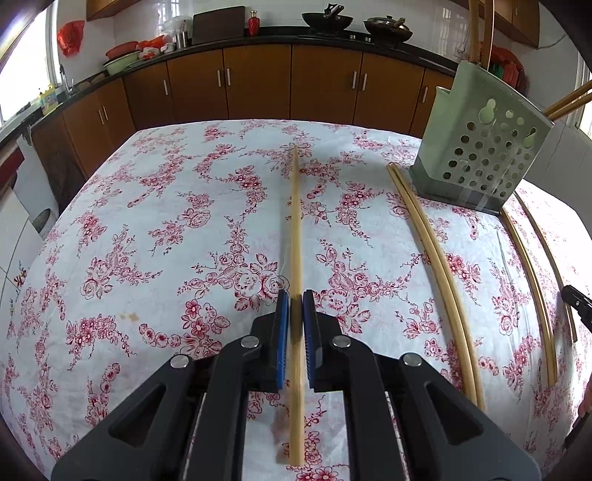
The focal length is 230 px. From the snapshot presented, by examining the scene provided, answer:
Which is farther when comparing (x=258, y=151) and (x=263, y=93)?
(x=263, y=93)

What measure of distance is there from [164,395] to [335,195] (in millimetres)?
182

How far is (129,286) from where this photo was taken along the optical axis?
126 millimetres

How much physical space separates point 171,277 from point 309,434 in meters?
0.124

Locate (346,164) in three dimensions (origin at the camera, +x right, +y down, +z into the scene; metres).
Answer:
(0.053, -0.079, 0.223)

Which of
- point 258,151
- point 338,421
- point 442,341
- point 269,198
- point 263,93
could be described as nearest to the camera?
point 338,421

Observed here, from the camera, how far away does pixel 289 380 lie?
100mm

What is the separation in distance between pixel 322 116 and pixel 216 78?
66.9cm

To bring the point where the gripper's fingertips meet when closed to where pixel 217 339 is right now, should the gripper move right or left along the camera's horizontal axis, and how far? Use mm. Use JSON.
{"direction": "left", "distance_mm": 43}

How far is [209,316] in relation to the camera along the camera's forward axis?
0.121 m

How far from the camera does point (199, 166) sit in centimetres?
21.4

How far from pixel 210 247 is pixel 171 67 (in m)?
1.439

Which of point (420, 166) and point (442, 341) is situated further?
point (420, 166)

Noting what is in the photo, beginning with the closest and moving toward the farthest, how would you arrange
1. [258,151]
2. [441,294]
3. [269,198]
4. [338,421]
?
1. [338,421]
2. [441,294]
3. [269,198]
4. [258,151]

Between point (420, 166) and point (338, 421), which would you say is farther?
point (420, 166)

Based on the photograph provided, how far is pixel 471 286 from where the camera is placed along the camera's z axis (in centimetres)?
13.6

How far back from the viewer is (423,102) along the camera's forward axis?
1.015 metres

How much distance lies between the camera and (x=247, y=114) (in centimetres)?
119.7

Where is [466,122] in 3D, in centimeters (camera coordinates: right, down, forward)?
(14.0, -9.7, 12.9)

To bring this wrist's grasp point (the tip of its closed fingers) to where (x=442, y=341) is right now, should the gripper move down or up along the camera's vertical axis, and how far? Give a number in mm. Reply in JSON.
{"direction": "down", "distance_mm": 29}

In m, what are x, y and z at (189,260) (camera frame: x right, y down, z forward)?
(-0.072, 0.014, 0.143)

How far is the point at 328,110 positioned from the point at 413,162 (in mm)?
1131

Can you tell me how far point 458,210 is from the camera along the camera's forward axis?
0.193 metres

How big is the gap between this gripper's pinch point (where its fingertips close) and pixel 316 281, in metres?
0.018

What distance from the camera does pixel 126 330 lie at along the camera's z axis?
0.349ft

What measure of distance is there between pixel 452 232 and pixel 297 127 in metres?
0.220

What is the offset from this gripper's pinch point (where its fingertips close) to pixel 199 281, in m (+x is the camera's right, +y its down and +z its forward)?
(-0.060, -0.009, 0.004)
